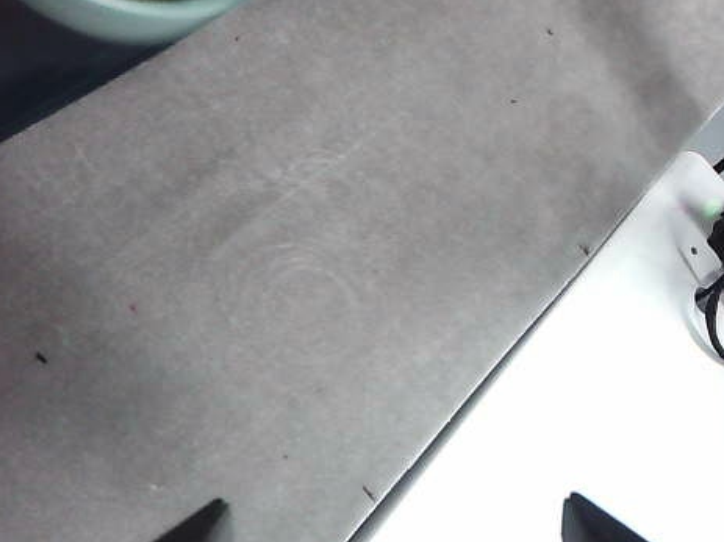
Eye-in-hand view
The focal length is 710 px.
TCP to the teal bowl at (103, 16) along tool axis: 196 millimeters
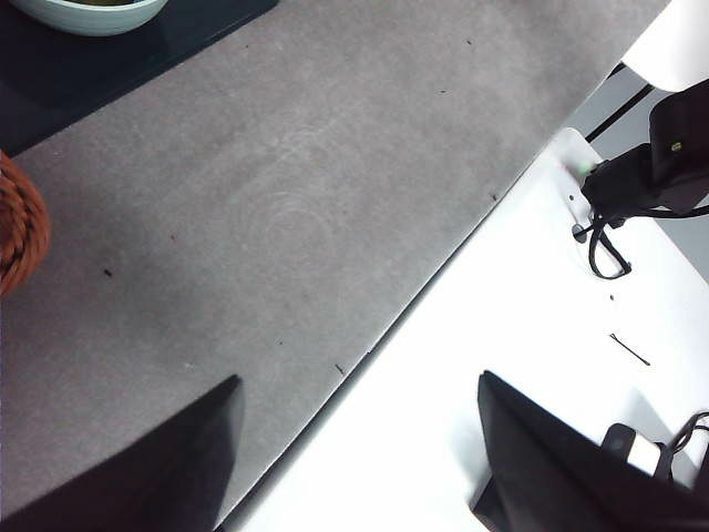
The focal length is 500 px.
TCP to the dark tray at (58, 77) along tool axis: 230 millimeters
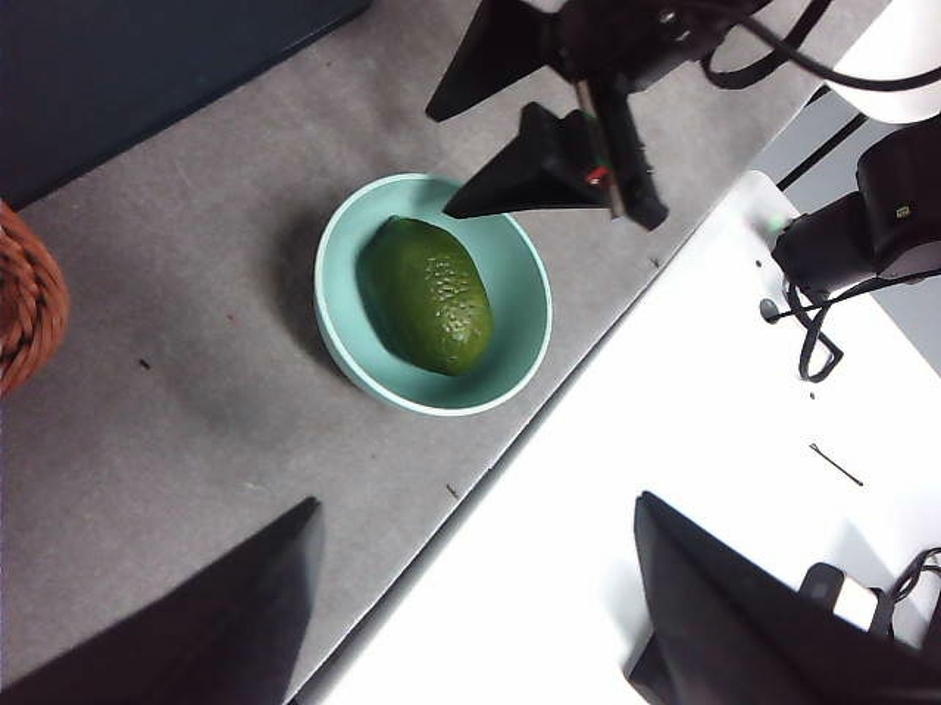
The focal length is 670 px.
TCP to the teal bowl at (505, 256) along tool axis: 250 millimeters
